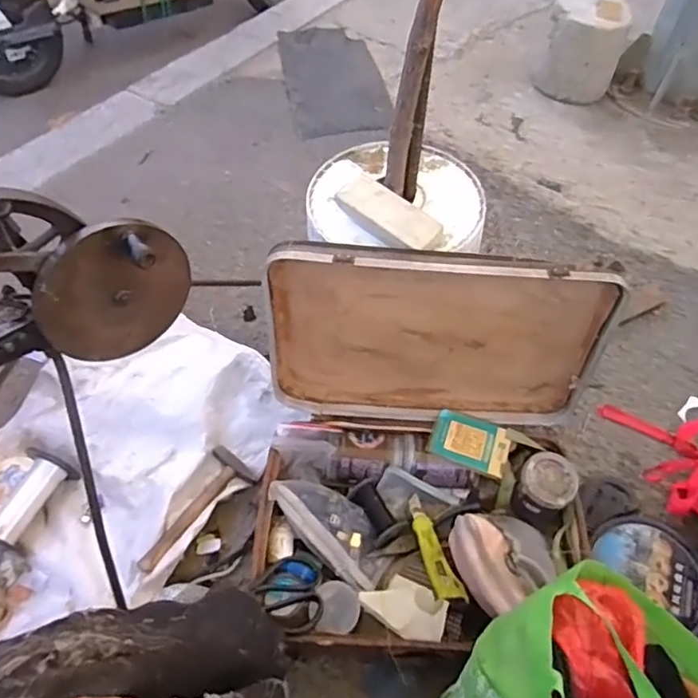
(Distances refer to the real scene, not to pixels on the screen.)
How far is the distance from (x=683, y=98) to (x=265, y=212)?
136.3cm

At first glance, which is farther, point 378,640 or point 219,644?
point 378,640

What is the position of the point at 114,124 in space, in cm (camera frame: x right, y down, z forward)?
(-67.0, -64.5, 165.1)

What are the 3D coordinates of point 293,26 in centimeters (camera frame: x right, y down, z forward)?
(-20.1, -118.0, 207.4)

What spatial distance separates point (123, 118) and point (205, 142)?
0.936 feet

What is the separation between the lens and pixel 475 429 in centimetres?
94.3

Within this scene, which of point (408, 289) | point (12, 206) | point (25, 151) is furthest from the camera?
point (25, 151)

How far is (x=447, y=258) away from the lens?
74.6 centimetres

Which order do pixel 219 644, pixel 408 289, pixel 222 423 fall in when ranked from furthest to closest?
pixel 222 423 > pixel 408 289 > pixel 219 644

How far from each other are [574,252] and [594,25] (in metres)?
0.79

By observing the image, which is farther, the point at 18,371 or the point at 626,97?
the point at 626,97

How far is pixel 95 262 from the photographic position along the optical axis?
0.60 meters

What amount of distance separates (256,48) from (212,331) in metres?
1.31

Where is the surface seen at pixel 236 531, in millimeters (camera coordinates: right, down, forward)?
(-181, 293, 953)

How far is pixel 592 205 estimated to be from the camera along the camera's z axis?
1389 mm

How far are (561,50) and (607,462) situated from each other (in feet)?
4.25

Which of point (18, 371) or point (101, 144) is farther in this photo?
point (101, 144)

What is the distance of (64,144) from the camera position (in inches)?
62.05

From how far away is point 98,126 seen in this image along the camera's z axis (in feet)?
5.36

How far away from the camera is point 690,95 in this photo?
1719 millimetres

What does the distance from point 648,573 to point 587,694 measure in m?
0.35

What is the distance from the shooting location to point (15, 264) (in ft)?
1.87

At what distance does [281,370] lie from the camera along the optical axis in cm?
94.4
